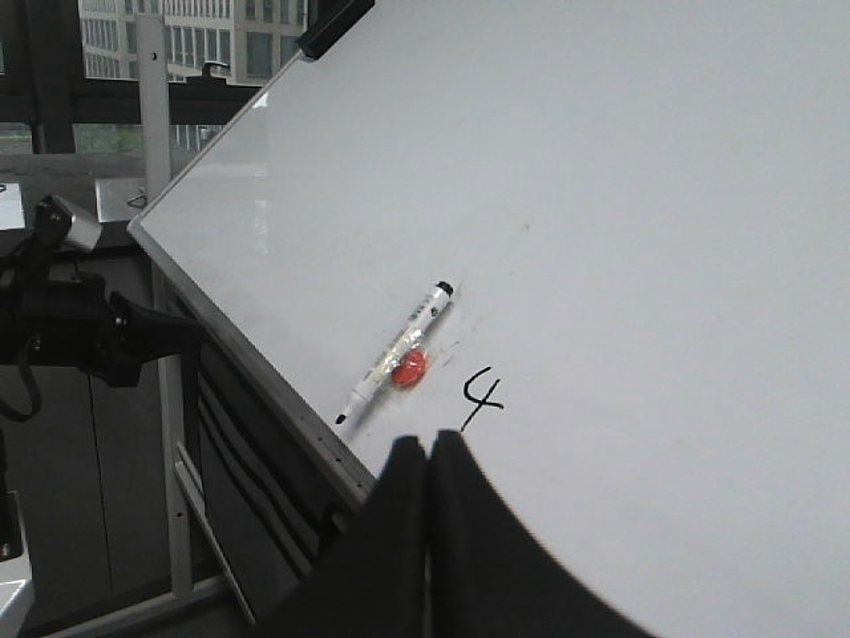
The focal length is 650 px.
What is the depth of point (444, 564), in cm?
8.0
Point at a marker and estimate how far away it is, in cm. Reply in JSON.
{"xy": [432, 306], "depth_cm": 49.4}
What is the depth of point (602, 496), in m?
0.344
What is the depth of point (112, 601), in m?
1.262
